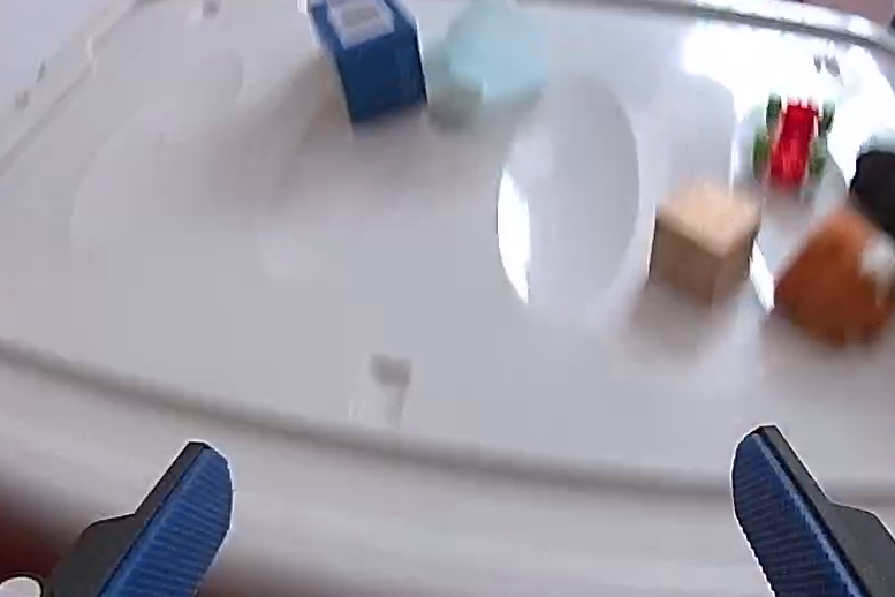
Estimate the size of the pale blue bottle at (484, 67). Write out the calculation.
True size ≈ 6.4 cm
Edges: (454, 21), (515, 114)
Apparent size = sqrt((515 - 454)^2 + (114 - 21)^2) = 111 px
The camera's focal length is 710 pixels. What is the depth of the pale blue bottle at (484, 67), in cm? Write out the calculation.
Depth = focal length * true size / apparent size = 710 * 6.4 / 111 = 40.9 cm
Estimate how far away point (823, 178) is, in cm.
35.6
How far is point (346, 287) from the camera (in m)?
0.306
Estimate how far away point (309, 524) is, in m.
0.225
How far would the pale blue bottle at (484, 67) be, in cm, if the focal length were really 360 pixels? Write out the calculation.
Depth = focal length * true size / apparent size = 360 * 6.4 / 111 = 20.8 cm
